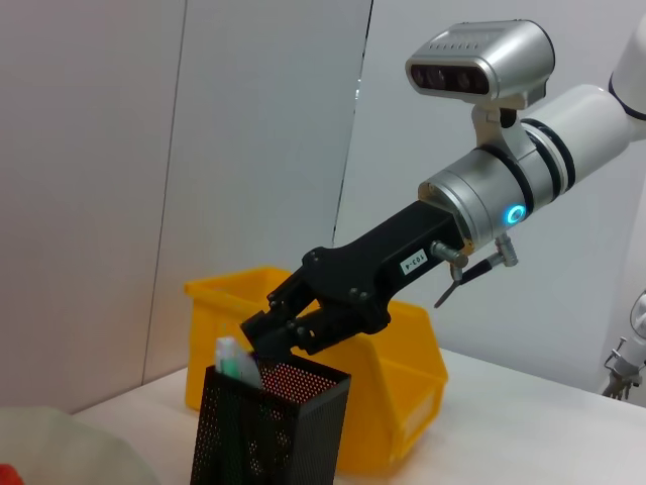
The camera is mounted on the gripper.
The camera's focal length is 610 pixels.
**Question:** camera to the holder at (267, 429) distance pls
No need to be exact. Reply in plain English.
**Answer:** Along the camera's viewing axis, the holder at (267, 429) is 370 millimeters out.

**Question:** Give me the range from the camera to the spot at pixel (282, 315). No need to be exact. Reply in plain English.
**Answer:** Measured from the camera, the spot at pixel (282, 315) is 395 millimeters away.

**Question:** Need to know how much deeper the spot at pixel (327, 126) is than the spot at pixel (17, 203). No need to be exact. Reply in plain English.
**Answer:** The spot at pixel (327, 126) is farther from the camera than the spot at pixel (17, 203) by 418 millimeters.

